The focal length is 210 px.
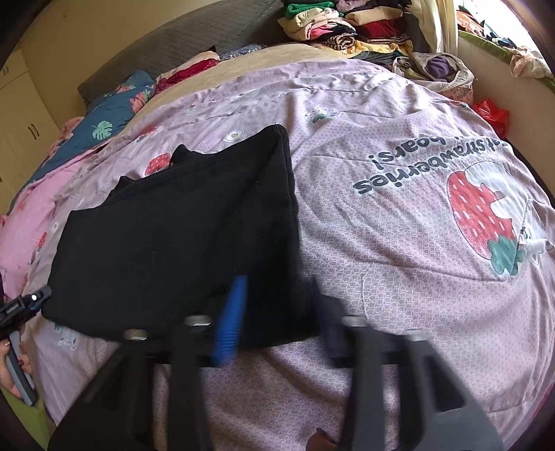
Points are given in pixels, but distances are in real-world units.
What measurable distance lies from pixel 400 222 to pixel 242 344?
0.143 meters

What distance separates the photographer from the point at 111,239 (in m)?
0.198

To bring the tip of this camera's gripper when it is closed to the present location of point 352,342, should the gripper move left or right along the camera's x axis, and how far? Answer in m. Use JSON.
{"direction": "right", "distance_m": 0.027}

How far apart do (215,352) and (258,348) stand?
65mm

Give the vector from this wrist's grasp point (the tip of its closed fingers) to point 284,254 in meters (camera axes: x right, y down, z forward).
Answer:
(0.004, -0.019, 0.008)

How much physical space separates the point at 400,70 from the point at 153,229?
4.776ft

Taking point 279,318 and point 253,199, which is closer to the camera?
point 279,318

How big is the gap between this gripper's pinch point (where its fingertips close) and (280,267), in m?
0.012

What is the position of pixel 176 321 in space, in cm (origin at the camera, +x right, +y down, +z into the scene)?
(-7.2, 6.8, 13.2)

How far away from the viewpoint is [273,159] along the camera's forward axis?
0.613 ft

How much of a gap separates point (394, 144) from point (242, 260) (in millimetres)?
205

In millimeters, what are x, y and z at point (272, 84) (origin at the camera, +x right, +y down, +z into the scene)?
(-9, -327, 408)

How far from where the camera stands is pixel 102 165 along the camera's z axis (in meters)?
0.445

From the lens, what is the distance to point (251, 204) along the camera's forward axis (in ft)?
0.543

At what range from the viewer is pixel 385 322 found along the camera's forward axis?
10.5cm

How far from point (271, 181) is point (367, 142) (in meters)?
0.131

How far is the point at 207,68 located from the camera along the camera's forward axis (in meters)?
1.134

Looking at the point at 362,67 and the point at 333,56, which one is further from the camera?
the point at 333,56

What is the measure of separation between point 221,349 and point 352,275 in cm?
9.6

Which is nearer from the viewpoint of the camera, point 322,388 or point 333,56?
point 322,388

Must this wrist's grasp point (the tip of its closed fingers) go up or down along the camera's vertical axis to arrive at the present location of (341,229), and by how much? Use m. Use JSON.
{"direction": "up", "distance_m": 0.035}

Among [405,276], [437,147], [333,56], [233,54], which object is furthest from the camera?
[233,54]

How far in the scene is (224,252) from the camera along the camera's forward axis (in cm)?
15.4

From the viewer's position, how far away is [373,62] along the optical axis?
101.2 cm

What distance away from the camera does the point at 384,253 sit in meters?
0.134

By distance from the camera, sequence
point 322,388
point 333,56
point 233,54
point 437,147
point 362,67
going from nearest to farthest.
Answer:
point 322,388 → point 437,147 → point 362,67 → point 333,56 → point 233,54

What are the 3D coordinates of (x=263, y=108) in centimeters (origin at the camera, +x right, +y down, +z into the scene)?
(-2.2, -21.7, 34.2)
